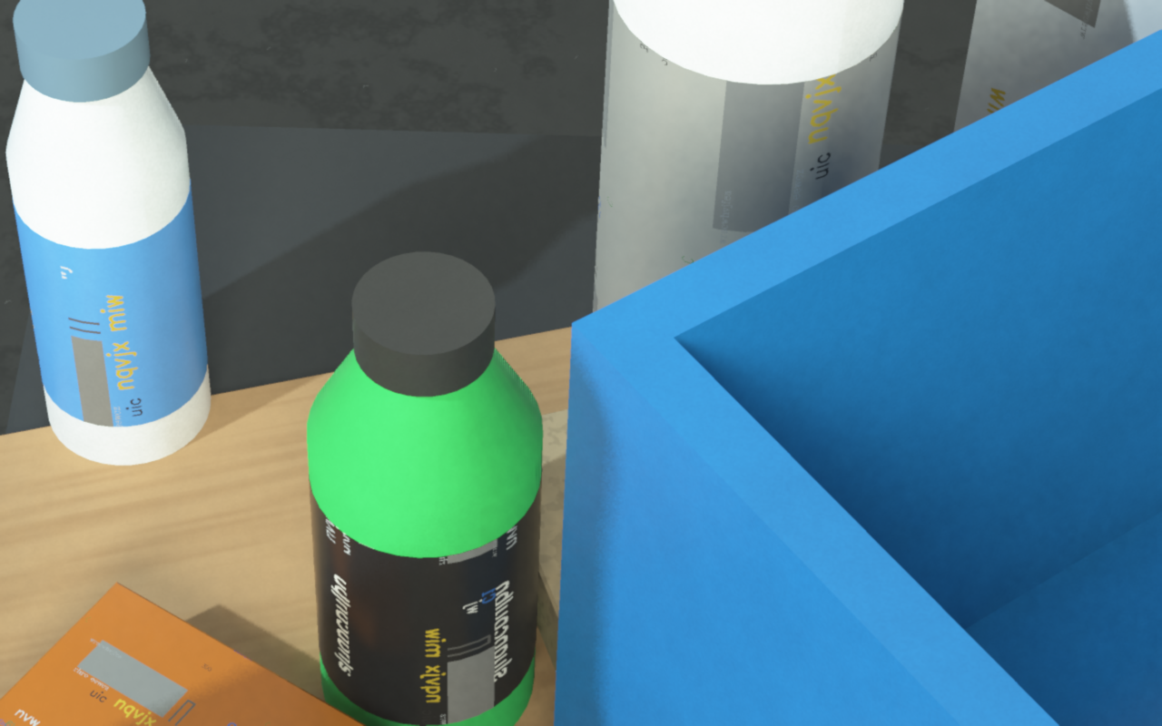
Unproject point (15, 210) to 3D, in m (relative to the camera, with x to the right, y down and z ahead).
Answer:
(-0.136, -0.037, 0.668)

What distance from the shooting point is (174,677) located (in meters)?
0.639

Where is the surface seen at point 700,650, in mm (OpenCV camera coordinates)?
(23, 56, 537)

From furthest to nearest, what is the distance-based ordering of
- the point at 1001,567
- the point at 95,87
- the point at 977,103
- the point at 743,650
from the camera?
the point at 977,103 > the point at 1001,567 > the point at 95,87 > the point at 743,650

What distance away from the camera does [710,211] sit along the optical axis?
66.2 cm

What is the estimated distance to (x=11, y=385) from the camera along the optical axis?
166.2 cm

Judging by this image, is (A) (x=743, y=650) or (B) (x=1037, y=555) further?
(B) (x=1037, y=555)

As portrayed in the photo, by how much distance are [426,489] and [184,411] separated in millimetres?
144

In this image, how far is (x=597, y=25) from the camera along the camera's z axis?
190.4cm

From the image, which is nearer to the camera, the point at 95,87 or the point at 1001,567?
the point at 95,87

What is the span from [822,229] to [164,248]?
7.67 inches

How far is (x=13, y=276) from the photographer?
5.655 feet

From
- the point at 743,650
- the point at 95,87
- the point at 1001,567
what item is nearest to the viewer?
the point at 743,650

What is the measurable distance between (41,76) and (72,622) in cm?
13.9

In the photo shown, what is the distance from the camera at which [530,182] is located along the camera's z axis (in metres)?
0.799

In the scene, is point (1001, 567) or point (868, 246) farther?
point (1001, 567)

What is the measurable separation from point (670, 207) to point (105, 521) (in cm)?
16.7

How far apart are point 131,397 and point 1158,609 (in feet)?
0.864

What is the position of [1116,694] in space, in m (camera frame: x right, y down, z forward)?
(0.130, 0.081, 0.675)

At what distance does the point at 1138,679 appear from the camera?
679 millimetres

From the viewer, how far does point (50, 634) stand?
68.0cm

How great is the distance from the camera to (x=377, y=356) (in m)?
0.575

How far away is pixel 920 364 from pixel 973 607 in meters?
0.115
